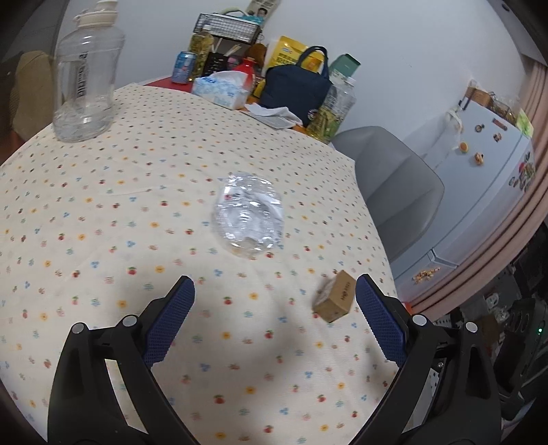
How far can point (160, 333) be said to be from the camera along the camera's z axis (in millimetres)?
69

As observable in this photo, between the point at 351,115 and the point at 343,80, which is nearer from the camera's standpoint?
the point at 343,80

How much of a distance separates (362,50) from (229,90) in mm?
744

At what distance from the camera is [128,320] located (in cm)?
6.3

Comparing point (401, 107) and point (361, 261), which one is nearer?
point (361, 261)

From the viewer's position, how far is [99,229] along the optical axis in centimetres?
15.1

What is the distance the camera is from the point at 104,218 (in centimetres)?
16.1

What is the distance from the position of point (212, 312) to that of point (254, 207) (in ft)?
0.38

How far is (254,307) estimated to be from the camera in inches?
6.93

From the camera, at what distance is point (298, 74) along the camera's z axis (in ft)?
1.79

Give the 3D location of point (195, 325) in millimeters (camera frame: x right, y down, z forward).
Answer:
(-62, 84, 143)

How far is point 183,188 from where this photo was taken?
238 millimetres

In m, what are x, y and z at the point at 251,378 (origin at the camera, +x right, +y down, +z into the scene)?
(-0.017, 0.124, 0.129)

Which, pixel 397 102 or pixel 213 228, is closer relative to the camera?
pixel 213 228

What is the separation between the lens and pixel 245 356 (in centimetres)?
14.1

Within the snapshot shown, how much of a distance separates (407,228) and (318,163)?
353mm

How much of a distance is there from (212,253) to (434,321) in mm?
1622

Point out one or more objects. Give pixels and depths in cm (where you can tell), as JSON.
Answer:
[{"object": "blue bag", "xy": [296, 92], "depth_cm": 57.6}, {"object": "small brown cardboard box", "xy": [335, 301], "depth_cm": 17.9}, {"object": "fridge", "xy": [480, 191]}, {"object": "large clear jug", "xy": [86, 78]}, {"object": "crumpled clear plastic wrapper", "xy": [249, 219]}, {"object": "tissue pack", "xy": [221, 91], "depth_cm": 45.2}]
